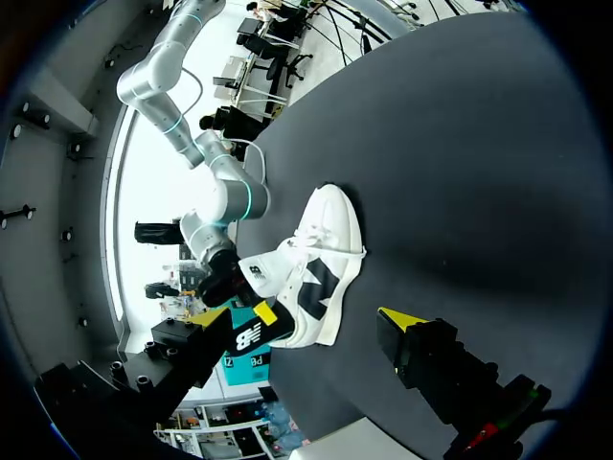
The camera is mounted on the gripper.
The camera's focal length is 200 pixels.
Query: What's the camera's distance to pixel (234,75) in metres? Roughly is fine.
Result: Somewhere near 2.7 m.
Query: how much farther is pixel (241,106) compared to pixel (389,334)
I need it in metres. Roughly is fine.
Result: It's 2.8 m farther away.
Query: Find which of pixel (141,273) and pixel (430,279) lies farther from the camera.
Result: Pixel (141,273) is further away.
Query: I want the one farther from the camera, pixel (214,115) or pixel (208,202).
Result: Pixel (214,115) is further away.
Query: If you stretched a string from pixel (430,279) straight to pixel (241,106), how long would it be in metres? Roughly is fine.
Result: Looks like 3.7 m.
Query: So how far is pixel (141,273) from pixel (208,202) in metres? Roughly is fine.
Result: It's about 3.4 m.
